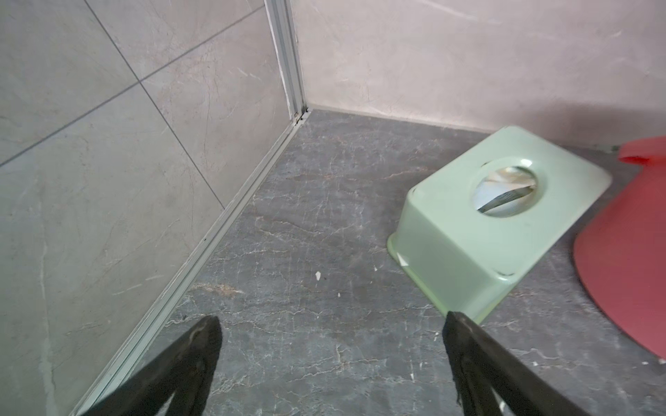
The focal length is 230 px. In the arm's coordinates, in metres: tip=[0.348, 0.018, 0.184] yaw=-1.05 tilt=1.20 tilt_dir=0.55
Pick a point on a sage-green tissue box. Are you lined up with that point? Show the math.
Sage-green tissue box: at (484, 217)
Going straight down, the gripper lands at: (345, 383)
Offset right in the picture ≈ 0.127 m
Offset up in the picture ≈ 0.098 m
Picture right, in the arm's axes = (cos(yaw), sin(yaw)) = (cos(-1.05), sin(-1.05)) = (0.498, -0.867)
Picture up, in the arm's axes = (-sin(yaw), cos(yaw)) = (0.867, 0.498)
Move = offset right · picture right + offset up · picture up = 0.127 · (0.498, -0.867) + 0.098 · (0.867, 0.498) = (0.148, -0.061) m
Target = tip + move = (0.348, 0.018) + (0.148, -0.061) = (0.496, -0.043) m
Length of the move = √(0.148² + (-0.061)²) = 0.160 m
Lined up (within 0.02 m)? 0.160 ≥ 0.02, so no
